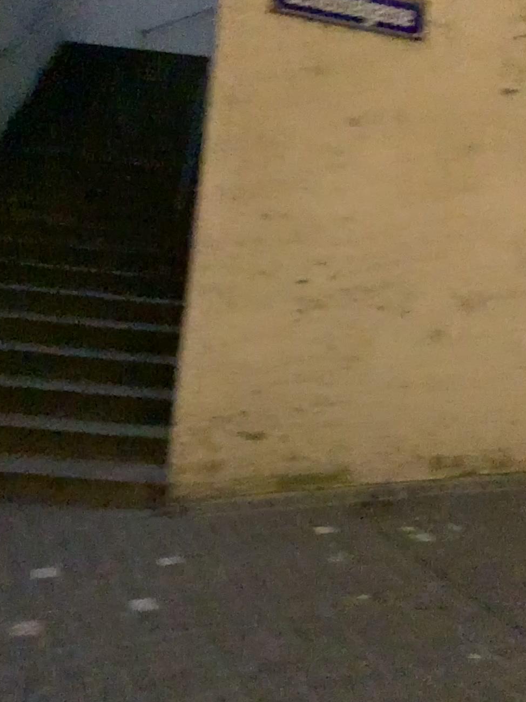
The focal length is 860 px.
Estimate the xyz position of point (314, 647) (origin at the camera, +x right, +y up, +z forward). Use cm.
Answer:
(18, -105, 306)

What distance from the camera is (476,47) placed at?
4.78 meters

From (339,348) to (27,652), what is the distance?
96.0 inches

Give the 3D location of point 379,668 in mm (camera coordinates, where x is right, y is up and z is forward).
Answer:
(396, -1078, 2954)

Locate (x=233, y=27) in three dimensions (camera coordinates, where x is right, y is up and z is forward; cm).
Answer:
(-15, 168, 449)

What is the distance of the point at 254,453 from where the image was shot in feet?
15.2

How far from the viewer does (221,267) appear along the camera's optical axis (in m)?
4.52

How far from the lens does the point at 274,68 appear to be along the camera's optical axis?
4.54 m

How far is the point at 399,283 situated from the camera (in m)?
4.79

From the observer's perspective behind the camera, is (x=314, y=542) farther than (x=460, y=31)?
No

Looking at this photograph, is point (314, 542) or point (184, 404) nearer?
point (314, 542)

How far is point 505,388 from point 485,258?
0.75m

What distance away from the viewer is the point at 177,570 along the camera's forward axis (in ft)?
12.0

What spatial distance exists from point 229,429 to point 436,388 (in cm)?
120

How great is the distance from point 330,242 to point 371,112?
74 centimetres

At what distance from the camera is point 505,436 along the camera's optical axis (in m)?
5.01

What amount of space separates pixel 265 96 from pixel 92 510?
2.32 m

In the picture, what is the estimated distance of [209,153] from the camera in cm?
447

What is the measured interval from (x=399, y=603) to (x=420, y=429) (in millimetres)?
1559

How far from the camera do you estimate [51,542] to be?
3825 mm
